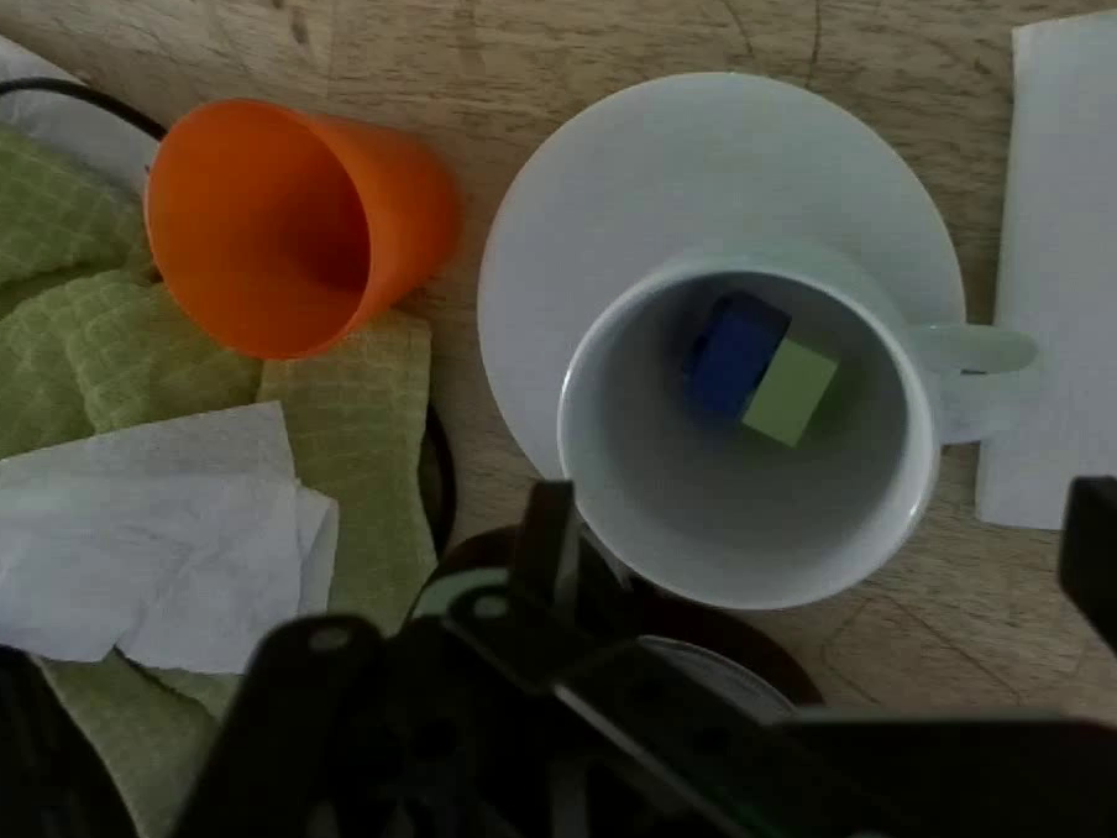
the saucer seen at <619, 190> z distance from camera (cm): 31.2
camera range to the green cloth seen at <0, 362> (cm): 33.0
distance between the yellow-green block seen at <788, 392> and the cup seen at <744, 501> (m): 0.038
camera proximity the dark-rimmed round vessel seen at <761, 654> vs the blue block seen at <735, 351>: blue block
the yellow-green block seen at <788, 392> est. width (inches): 0.8
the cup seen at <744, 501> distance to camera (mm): 276
